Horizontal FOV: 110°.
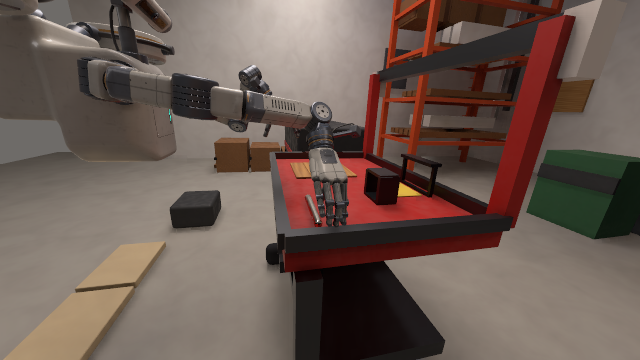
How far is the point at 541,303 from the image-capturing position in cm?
138.2

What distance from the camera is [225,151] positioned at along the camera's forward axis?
3.732m

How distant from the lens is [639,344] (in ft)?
3.777

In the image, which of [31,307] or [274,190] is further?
[31,307]

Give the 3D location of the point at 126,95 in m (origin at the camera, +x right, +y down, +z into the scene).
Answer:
(-0.393, -0.172, 0.462)

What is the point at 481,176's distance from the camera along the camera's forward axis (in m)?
4.229

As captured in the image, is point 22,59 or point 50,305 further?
point 50,305

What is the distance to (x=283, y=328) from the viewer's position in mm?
1160

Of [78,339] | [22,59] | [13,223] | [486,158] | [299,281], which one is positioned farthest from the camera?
[486,158]

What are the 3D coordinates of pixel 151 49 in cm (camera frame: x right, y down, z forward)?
(-63.5, -49.2, 85.8)

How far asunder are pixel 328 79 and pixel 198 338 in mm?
4832

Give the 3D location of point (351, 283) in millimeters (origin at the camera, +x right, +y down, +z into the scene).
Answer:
(140, 460, 1012)

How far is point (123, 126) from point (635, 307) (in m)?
2.718

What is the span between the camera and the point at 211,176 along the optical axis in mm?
3586

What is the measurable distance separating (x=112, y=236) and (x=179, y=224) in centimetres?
49.8

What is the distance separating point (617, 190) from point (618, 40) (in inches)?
133.65

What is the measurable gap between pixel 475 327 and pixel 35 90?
6.354ft

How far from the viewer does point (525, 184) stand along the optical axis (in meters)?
0.590

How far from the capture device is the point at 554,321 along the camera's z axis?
126.3 centimetres

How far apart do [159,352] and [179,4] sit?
16.782 feet

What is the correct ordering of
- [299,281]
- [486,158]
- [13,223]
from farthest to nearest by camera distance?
[486,158] > [13,223] > [299,281]

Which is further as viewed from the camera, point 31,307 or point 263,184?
point 263,184

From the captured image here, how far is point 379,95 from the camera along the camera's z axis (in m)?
1.378
